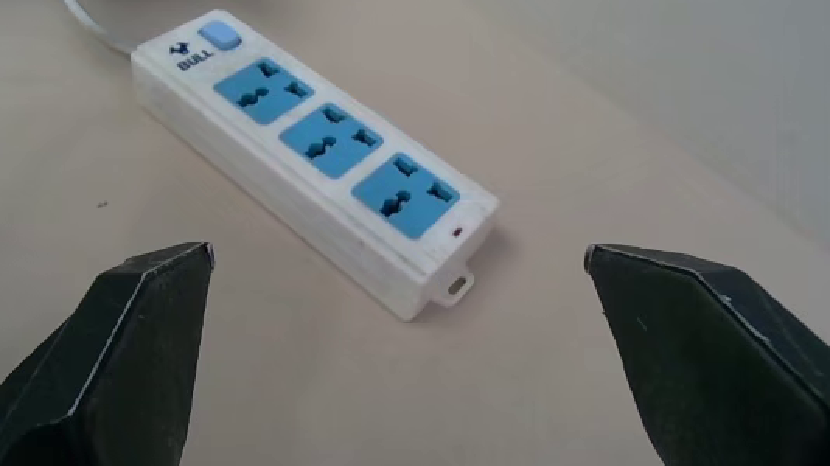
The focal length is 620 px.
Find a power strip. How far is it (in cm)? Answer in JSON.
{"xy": [369, 198], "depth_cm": 25.1}
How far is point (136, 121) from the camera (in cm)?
31.1
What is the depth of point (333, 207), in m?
0.249
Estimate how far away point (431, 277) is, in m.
0.235
